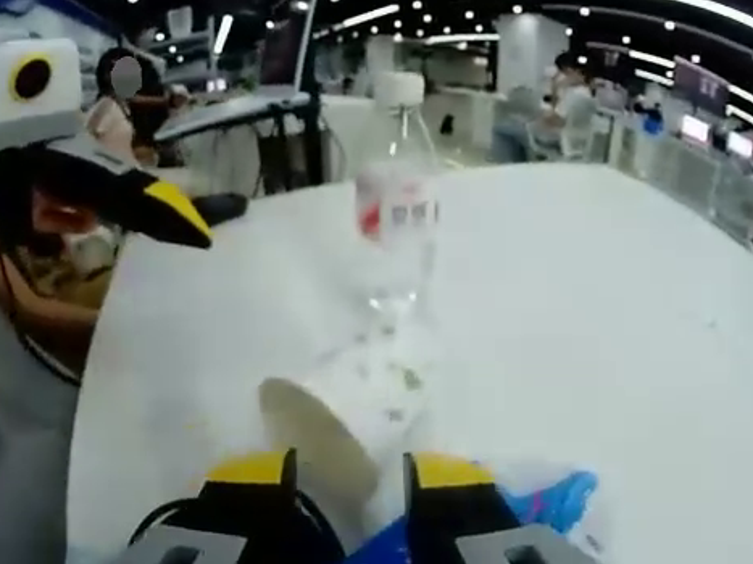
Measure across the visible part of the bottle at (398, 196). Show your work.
True size ≈ 5.3 cm
Edge pixels: (356, 195), (435, 197)
Size in the image = √((435 − 356)² + (197 − 195)²) = 79 px
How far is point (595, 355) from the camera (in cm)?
21.3
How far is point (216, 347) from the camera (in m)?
0.25
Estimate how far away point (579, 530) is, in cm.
11.7
